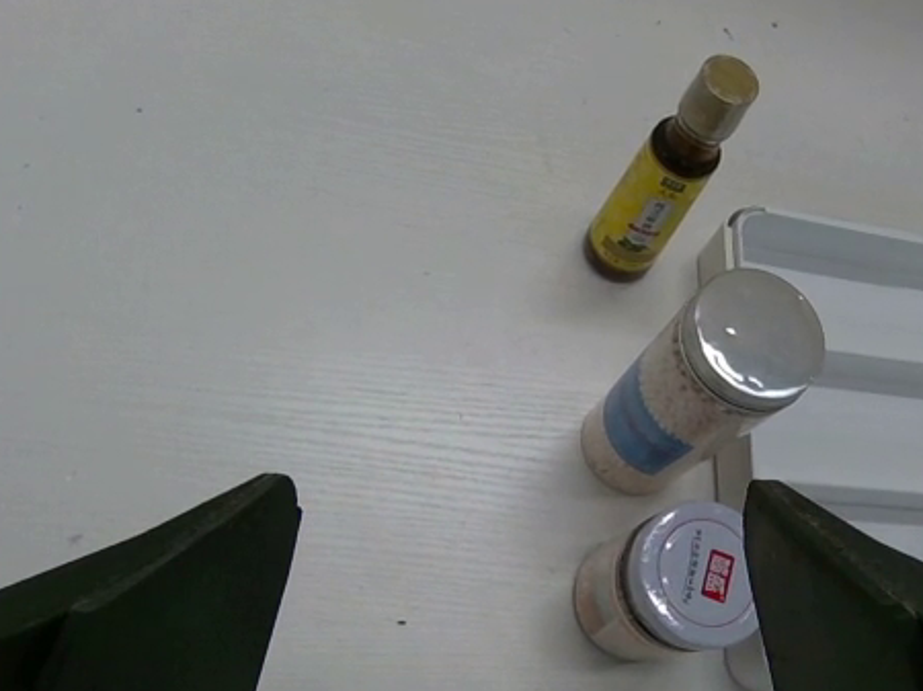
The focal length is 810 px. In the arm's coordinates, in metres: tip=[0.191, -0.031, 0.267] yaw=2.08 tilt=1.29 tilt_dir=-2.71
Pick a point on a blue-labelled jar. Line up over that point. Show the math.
Blue-labelled jar: at (714, 388)
Spot straight below the gripper: (381, 641)
Gap right in the image ≈ 0.106 m
Gap up in the image ≈ 0.083 m
Image right, in the arm's axes = (cos(yaw), sin(yaw)) = (cos(2.08), sin(2.08)) = (-0.487, 0.873)
Image up, in the arm's axes = (-sin(yaw), cos(yaw)) = (-0.873, -0.487)
Move = gap right * image right + gap up * image up = 0.106 * (-0.487, 0.873) + 0.083 * (-0.873, -0.487) = (-0.124, 0.052) m
New position = tip + move = (0.191, -0.031) + (-0.124, 0.052) = (0.067, 0.021) m
Distance to move = sqrt((-0.124)^2 + 0.052^2) = 0.134 m
Lined up before moving (within 0.02 m)? 0.134 >= 0.02, so no
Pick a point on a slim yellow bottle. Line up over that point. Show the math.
Slim yellow bottle: at (667, 183)
Spot straight below the gripper: (381, 641)
Gap right in the image ≈ 0.112 m
Gap up in the image ≈ 0.213 m
Image right, in the arm's axes = (cos(yaw), sin(yaw)) = (cos(2.08), sin(2.08)) = (-0.487, 0.873)
Image up, in the arm's axes = (-sin(yaw), cos(yaw)) = (-0.873, -0.487)
Move = gap right * image right + gap up * image up = 0.112 * (-0.487, 0.873) + 0.213 * (-0.873, -0.487) = (-0.240, -0.006) m
New position = tip + move = (0.191, -0.031) + (-0.240, -0.006) = (-0.049, -0.037) m
Distance to move = sqrt((-0.240)^2 + (-0.006)^2) = 0.240 m
Lined up before moving (within 0.02 m)? 0.240 >= 0.02, so no
